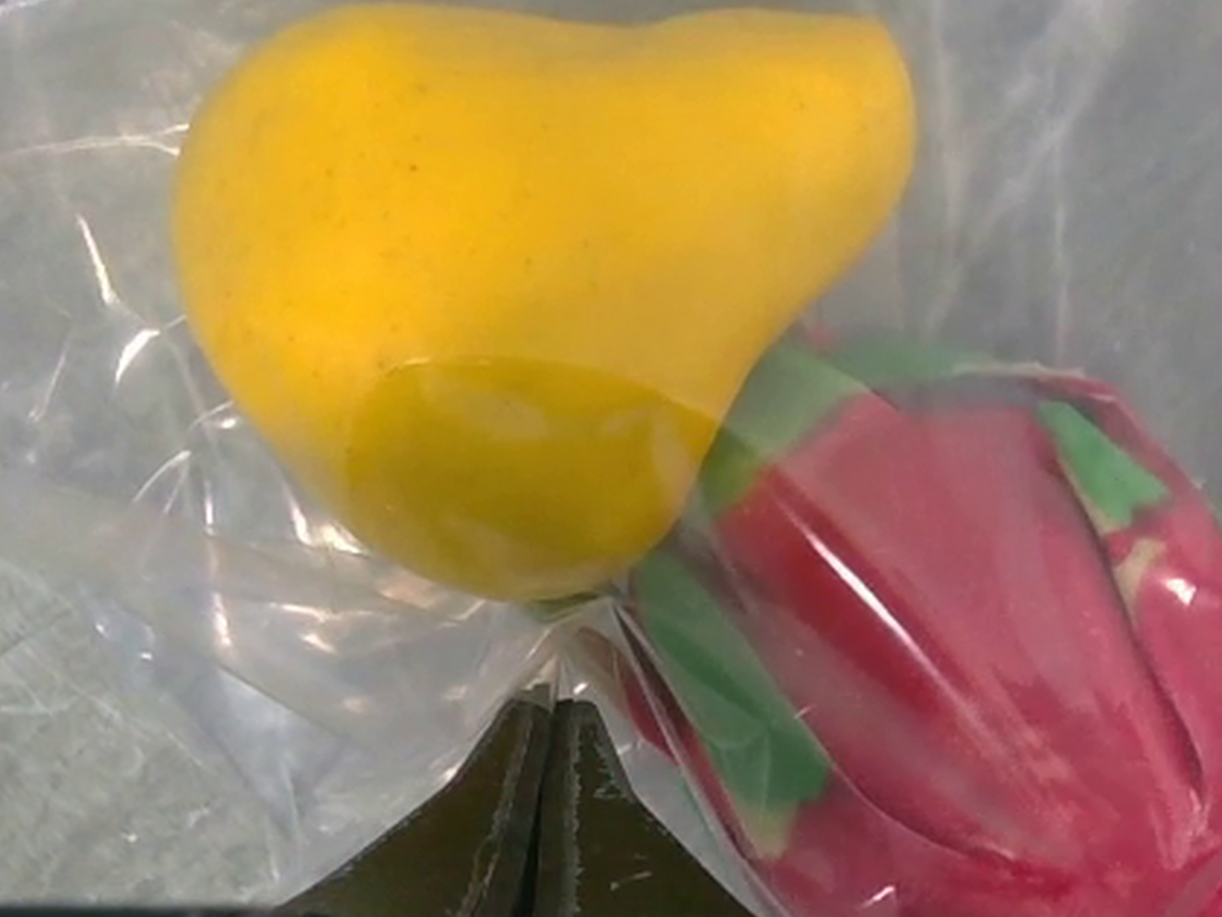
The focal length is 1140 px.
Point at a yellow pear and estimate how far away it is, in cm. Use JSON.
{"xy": [522, 260], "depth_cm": 12.1}
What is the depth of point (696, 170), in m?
0.127
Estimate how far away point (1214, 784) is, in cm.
16.1
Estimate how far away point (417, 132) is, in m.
0.122
